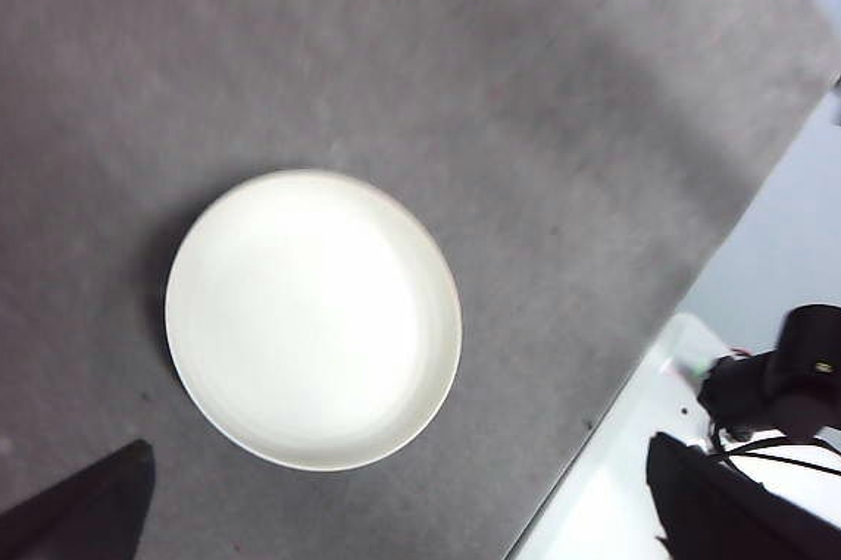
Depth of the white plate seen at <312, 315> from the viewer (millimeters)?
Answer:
469 millimeters
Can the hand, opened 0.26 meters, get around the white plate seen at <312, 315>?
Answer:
yep
